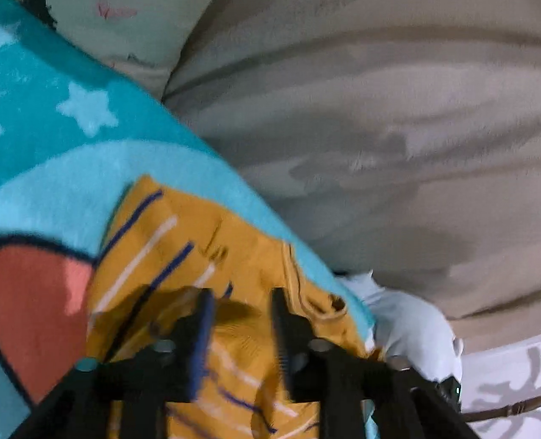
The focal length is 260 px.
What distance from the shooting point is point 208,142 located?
12.76 inches

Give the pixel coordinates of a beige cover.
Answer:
[393,112]

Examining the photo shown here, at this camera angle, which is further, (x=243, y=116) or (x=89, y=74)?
(x=243, y=116)

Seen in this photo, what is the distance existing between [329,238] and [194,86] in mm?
298

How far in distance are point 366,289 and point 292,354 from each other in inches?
18.32

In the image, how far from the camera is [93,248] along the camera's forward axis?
155mm

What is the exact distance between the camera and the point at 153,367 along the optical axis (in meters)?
0.064

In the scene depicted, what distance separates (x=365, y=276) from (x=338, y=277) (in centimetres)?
5.6

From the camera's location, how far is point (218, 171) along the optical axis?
0.271 metres

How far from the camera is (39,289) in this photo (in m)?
0.116

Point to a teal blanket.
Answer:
(12, 121)

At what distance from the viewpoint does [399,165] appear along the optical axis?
273 mm

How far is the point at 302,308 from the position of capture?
0.946 feet

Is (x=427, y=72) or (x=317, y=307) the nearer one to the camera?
(x=427, y=72)

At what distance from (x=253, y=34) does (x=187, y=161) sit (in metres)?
0.145

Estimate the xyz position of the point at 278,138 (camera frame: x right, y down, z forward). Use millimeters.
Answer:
(10, -96, 298)

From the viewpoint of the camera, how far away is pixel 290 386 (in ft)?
0.228

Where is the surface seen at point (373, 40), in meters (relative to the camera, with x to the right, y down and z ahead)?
(0.099, -0.163, 0.183)

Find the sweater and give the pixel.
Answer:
(245, 349)

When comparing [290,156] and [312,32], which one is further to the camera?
[290,156]
